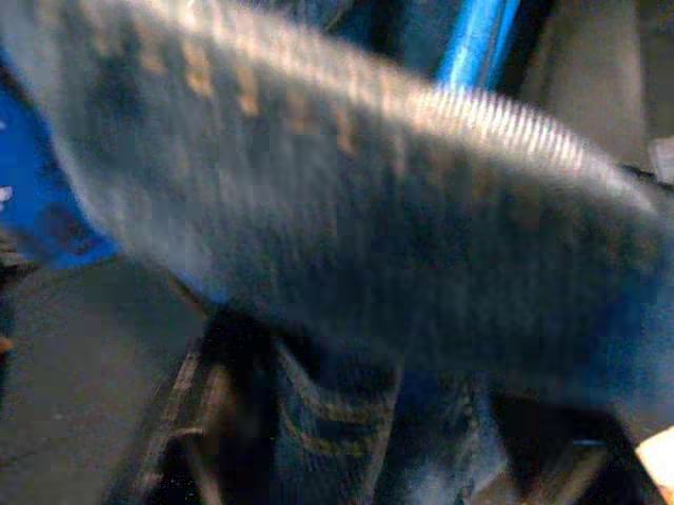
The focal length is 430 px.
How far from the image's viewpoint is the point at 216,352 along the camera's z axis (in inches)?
2.77

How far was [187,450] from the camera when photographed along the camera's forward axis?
6.1cm

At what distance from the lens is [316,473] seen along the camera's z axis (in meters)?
0.077

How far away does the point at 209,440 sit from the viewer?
6.3cm

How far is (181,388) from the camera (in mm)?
66

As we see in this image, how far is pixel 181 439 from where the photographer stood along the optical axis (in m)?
0.060

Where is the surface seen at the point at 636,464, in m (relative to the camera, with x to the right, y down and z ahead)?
(0.042, 0.030, 0.060)

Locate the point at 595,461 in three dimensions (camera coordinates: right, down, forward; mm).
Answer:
(37, 31, 62)

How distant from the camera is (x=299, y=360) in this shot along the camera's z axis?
7.2cm

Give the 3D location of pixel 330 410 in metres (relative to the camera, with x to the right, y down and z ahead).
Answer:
(-0.002, 0.027, 0.072)

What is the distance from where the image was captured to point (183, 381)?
0.223 ft

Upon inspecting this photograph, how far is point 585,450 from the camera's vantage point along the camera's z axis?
2.47 inches
